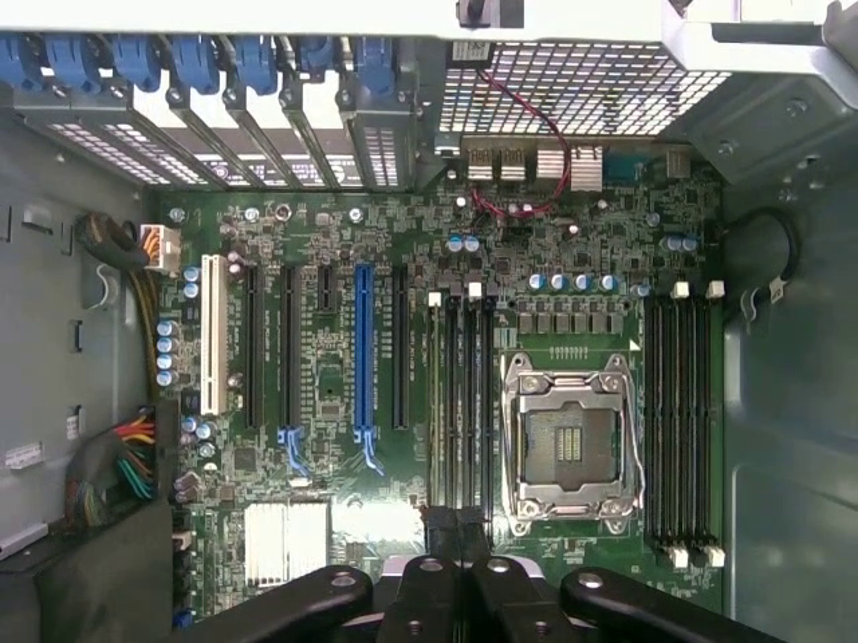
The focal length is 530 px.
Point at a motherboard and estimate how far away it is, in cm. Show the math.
Location: (382, 358)
Edges: (162, 389), (721, 384)
Apparent size = √((721 − 162)² + (389 − 384)²) = 559 px
True size ≈ 32.1 cm
Depth = focal length × true size ÷ apparent size = 530 × 32.1 ÷ 559 = 30.4 cm
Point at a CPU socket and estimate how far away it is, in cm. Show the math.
Location: (570, 454)
Edges: (572, 371), (572, 517)
Apparent size = 517 − 371 = 146 px
True size ≈ 8.3 cm
Depth = focal length × true size ÷ apparent size = 530 × 8.3 ÷ 146 = 30.1 cm
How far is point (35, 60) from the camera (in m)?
0.181
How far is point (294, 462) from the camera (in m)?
0.282
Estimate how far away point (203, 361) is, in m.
0.283
